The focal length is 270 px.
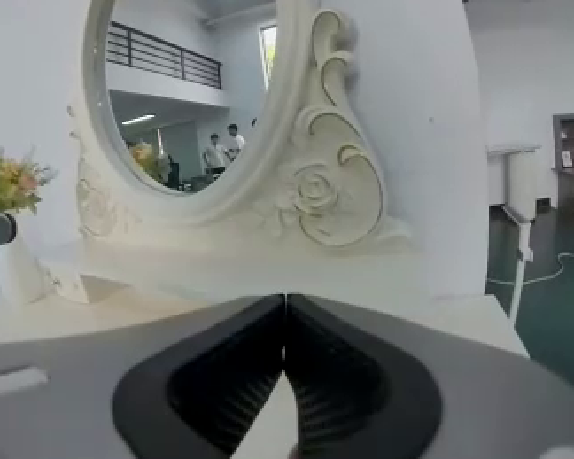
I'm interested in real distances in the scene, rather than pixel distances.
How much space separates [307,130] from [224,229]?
0.207 meters

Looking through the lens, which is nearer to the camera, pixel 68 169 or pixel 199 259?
pixel 199 259

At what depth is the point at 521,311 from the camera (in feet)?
4.059

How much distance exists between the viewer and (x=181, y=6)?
365 mm

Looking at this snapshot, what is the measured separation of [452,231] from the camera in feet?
1.142

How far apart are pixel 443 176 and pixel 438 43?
0.182 meters

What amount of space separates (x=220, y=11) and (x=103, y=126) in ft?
1.132

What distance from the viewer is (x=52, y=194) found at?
0.569 meters

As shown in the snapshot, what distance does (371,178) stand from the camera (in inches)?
12.58

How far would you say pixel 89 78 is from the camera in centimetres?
44.1

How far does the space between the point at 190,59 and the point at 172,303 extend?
440 mm

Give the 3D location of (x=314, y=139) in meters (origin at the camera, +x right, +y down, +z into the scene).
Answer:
(0.036, -0.116, 0.330)

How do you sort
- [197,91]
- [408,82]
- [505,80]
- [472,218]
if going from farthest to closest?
1. [505,80]
2. [197,91]
3. [472,218]
4. [408,82]

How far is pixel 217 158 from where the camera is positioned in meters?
0.425

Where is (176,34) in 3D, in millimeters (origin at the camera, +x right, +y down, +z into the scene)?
(-211, -350, 388)

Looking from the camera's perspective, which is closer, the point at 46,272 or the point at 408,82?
the point at 408,82

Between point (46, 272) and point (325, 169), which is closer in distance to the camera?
point (325, 169)

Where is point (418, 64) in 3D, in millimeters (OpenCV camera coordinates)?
(179, -210, 288)

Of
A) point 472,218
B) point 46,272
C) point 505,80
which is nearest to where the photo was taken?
point 472,218

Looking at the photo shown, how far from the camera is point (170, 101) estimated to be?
0.433 metres

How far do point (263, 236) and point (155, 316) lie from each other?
0.232 metres

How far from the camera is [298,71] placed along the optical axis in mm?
301

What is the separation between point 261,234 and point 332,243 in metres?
0.108
